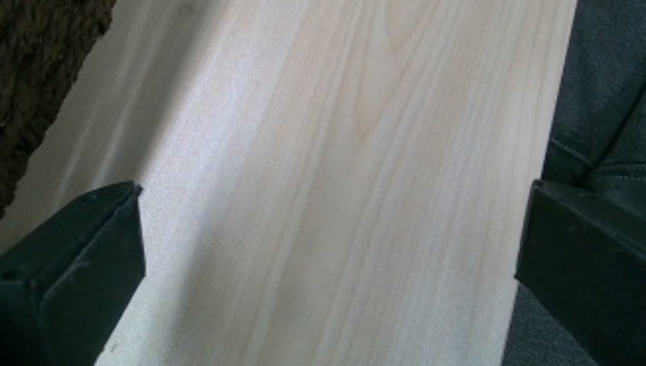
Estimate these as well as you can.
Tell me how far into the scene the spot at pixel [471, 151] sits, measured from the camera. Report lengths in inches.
6 in
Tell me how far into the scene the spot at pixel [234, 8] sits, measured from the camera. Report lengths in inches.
6 in
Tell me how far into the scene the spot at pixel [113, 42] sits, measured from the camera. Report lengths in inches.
6 in
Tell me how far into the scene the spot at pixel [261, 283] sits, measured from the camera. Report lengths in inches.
6 in
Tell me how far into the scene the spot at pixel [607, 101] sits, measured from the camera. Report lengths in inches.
11 in
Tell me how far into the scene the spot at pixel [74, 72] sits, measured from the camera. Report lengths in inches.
5 in
